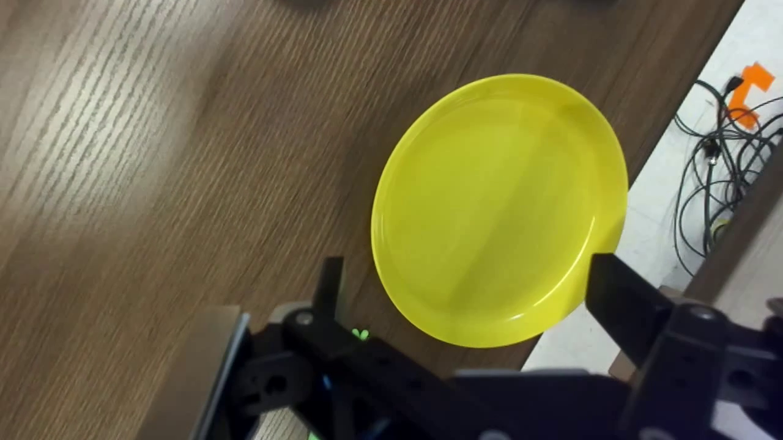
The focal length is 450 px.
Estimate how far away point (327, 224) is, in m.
0.282
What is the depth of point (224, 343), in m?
0.099
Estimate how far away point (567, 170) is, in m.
0.299
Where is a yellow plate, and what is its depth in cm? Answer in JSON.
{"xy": [498, 206], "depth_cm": 30.0}
